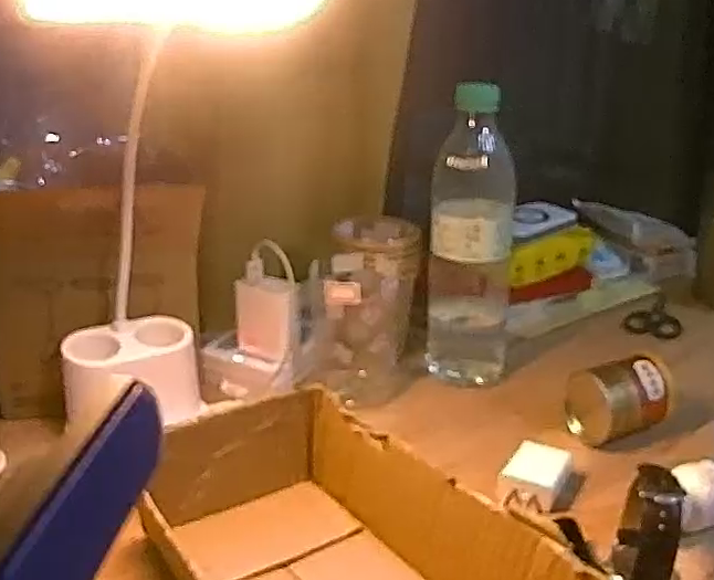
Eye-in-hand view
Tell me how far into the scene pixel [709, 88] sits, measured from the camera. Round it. 116 cm
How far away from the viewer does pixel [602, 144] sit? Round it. 111 cm
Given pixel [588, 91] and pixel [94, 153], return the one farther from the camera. pixel [588, 91]
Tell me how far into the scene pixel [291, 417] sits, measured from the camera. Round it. 39 cm
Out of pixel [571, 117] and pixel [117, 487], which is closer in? pixel [117, 487]
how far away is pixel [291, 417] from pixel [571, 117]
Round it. 81 cm
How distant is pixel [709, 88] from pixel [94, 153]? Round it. 115 cm
